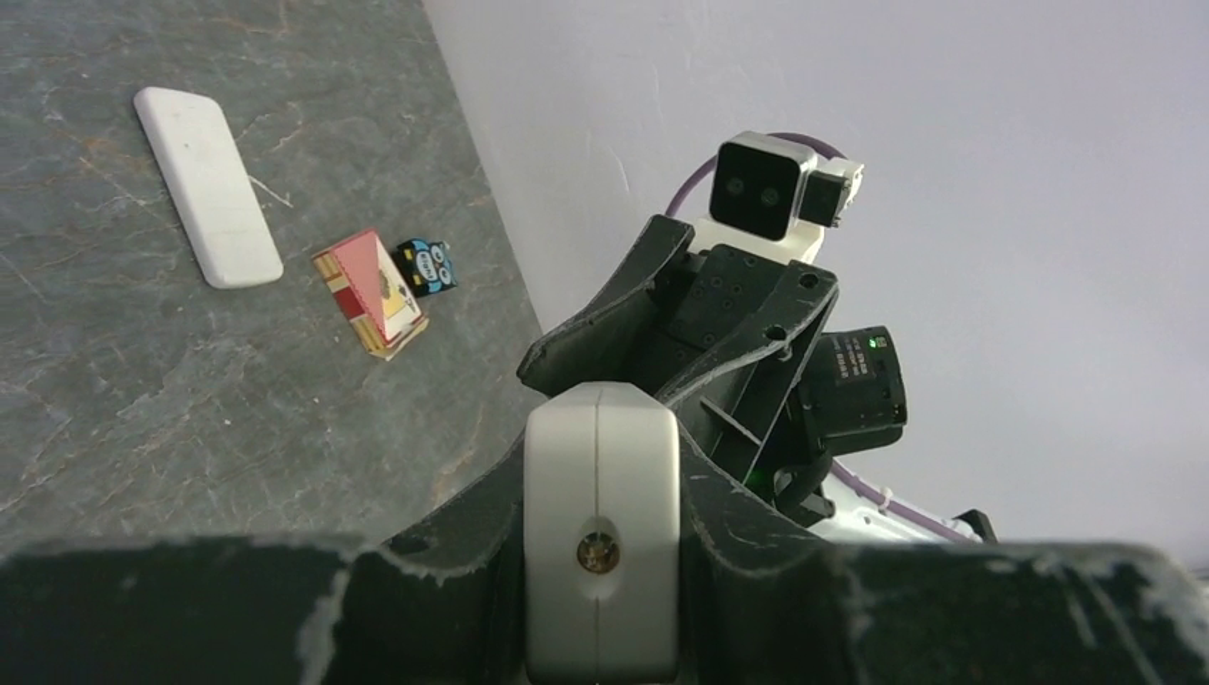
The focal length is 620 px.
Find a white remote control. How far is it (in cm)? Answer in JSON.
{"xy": [183, 117], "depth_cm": 39.9}
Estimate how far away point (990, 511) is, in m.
0.740
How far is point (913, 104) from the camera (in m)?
0.683
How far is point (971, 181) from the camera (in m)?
0.680
